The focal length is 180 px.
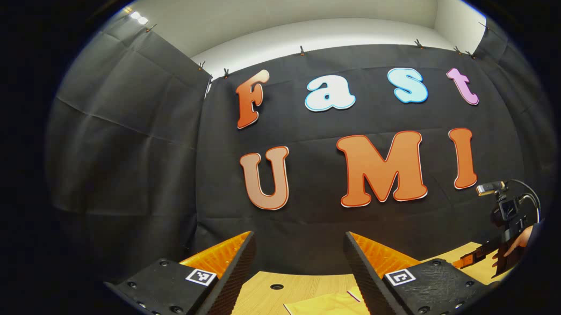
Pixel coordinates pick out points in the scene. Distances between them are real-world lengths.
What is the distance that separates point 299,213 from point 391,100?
675mm

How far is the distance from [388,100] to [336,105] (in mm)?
239

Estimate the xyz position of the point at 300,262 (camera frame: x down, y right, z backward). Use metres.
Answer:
(0.546, 0.080, -0.648)

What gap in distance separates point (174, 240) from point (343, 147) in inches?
36.59

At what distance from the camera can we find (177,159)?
799 millimetres

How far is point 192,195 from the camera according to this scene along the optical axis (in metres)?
0.84

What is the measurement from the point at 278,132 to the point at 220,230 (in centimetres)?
63.2

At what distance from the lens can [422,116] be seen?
488 mm

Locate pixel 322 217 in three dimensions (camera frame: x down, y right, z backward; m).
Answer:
(0.276, 0.168, -0.644)

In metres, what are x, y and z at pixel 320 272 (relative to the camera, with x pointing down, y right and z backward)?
(0.613, 0.172, -0.619)

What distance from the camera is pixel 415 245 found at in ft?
1.50

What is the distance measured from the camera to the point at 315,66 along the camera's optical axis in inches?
29.11

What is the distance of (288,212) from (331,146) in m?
0.35

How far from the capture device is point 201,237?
78.9 cm

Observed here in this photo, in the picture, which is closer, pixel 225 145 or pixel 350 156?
pixel 350 156

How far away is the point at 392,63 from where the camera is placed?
0.58 m

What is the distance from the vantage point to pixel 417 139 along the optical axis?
50.6 centimetres

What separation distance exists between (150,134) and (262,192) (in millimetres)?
640

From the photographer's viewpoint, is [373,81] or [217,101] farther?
[217,101]

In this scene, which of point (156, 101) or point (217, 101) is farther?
point (217, 101)

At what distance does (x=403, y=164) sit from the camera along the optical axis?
0.55 metres
